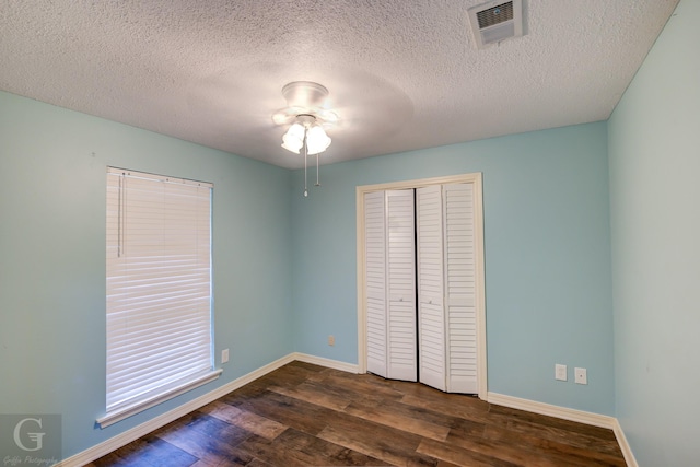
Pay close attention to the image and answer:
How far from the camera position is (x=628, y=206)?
73.4 inches

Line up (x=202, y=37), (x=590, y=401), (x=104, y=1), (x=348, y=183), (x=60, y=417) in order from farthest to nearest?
(x=348, y=183)
(x=590, y=401)
(x=60, y=417)
(x=202, y=37)
(x=104, y=1)

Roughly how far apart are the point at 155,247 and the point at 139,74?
1357mm

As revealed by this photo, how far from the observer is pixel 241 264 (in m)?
3.16

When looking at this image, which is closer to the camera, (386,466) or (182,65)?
(182,65)

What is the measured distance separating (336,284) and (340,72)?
94.8 inches

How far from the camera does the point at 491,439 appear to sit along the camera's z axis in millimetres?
2174

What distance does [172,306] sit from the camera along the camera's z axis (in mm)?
2557

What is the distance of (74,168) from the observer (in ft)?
6.63

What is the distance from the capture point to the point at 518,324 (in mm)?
2582

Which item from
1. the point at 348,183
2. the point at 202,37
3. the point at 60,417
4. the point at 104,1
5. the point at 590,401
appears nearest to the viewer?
the point at 104,1

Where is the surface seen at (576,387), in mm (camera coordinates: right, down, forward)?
(1784, 1212, 2365)

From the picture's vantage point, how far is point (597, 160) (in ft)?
7.61

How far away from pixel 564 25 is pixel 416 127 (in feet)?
3.97

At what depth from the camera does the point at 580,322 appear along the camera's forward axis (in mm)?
2361

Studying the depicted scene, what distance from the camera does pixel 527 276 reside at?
2.55m

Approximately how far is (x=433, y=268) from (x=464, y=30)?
2.10 metres

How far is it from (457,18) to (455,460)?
249cm

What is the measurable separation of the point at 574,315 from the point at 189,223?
332 cm

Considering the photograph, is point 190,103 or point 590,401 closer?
point 190,103

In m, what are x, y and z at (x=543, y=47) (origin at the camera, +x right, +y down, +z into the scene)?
(0.91, -0.87, 1.41)

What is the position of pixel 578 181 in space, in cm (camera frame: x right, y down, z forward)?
(180, -41, 238)
